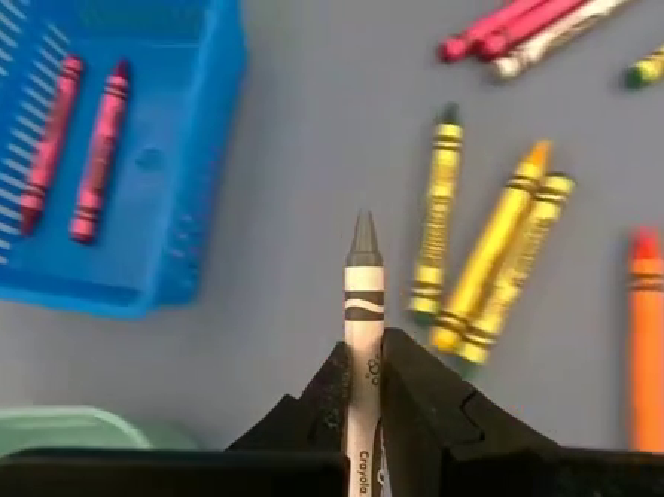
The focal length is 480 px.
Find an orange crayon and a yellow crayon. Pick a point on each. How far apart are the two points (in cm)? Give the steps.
Orange crayon: at (646, 287), depth ≈ 16.7 cm
Yellow crayon: at (484, 329), depth ≈ 17.1 cm
Difference across the image ≈ 5.8 cm
Depth difference = 17.1 - 16.7 = 0.4 cm
Straight-line distance = √(difference across the image² + depth difference²) = √(5.8² + 0.4²) = 5.8 cm
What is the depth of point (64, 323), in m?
0.208
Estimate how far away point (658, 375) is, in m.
0.160
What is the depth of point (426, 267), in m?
0.180
